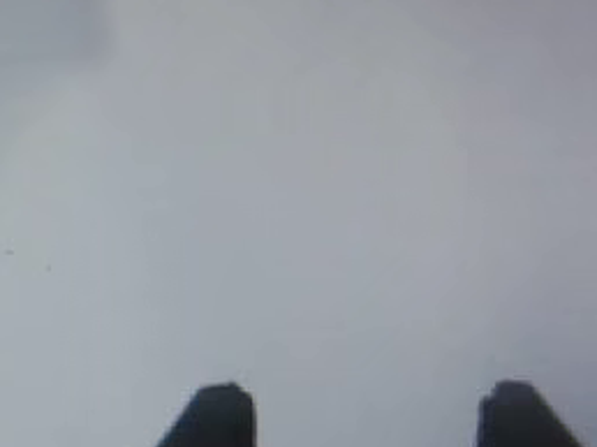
**Question:** Which is closest to the camera between the spot at pixel (x=568, y=334) and the spot at pixel (x=15, y=96)?
**Answer:** spot at pixel (x=15, y=96)

**Question:** I want the one farther from the camera, the spot at pixel (x=355, y=286) or the spot at pixel (x=218, y=441).
**Answer:** spot at pixel (x=355, y=286)

**Question:** what is distance of the spot at pixel (x=413, y=163) to the camera
I need it in inches.
**Answer:** 9.4

